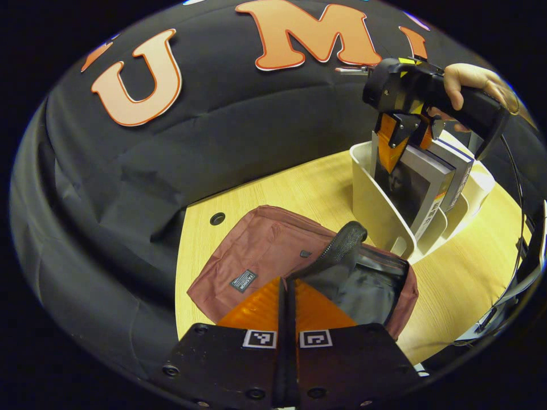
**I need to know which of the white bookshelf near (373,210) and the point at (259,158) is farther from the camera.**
point at (259,158)

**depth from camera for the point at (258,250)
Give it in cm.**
33.7

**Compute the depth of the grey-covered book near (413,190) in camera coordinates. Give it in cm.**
21.7

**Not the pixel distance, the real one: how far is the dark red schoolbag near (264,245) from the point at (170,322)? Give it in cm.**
51.9

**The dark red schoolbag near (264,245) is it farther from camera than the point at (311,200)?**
no

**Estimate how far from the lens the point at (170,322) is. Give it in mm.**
429

